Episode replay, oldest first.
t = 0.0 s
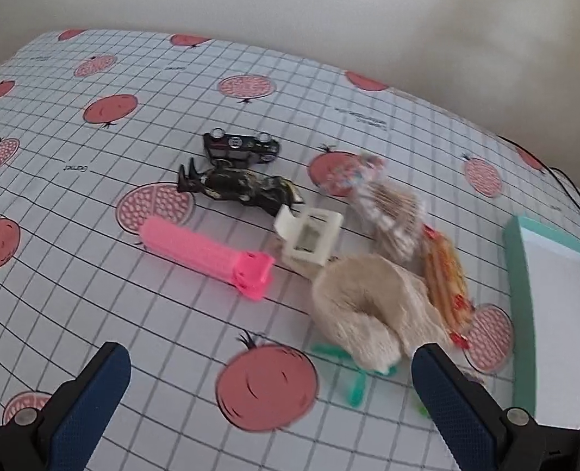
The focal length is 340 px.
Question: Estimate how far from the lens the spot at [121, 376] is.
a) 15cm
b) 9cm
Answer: b

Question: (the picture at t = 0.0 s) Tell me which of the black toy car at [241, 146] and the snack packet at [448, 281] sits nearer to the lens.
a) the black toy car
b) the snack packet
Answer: b

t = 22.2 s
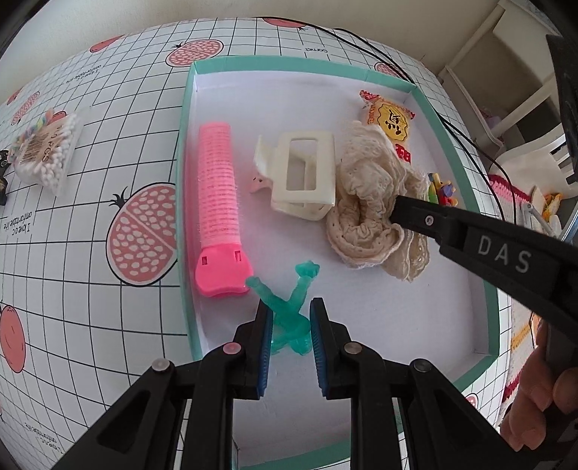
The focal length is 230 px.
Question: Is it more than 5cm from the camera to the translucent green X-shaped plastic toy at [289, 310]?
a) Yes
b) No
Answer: a

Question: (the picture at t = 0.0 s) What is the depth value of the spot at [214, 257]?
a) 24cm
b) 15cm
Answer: a

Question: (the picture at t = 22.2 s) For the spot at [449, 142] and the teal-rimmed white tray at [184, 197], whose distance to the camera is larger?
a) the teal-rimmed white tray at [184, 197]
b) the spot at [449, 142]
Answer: b

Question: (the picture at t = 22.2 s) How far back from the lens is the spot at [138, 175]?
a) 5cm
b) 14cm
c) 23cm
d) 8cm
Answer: b

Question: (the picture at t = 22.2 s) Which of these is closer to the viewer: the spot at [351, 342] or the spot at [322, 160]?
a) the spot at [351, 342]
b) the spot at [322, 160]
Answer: a

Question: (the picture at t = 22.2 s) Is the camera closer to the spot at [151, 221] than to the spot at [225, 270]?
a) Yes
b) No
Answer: b

